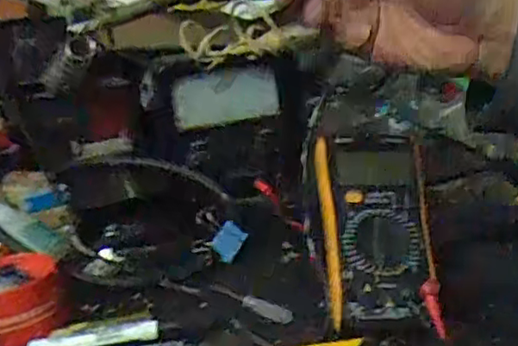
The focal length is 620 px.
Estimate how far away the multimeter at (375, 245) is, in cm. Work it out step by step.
Edges: (365, 138), (388, 322)
True span ≈ 14.6 cm
Apparent span = √((388 - 365)² + (322 - 138)²) = 185 px
Distance = focal length × true span / apparent span = 620 × 14.6 / 185 = 48.9 cm
